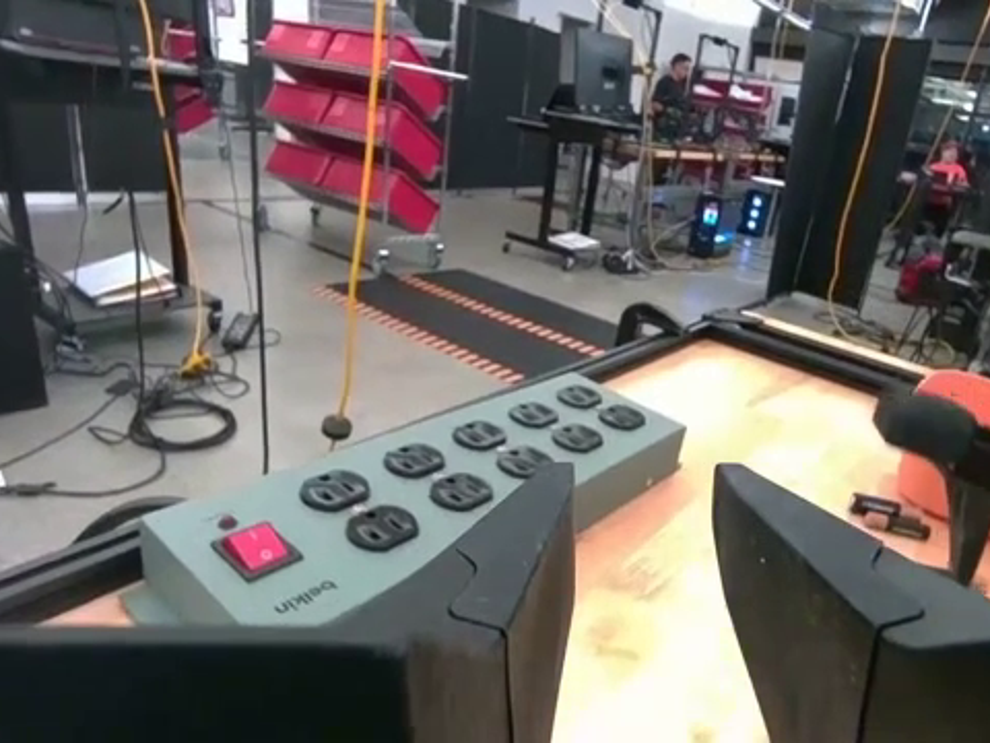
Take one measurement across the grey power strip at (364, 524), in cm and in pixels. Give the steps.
Real size: about 32.9 cm
Edges: (126, 607), (668, 420)
Size in pixels = sqrt((668 - 126)^2 + (607 - 420)^2) = 573 px
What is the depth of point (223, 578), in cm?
27.2
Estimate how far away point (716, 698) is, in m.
0.31
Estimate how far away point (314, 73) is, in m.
3.63
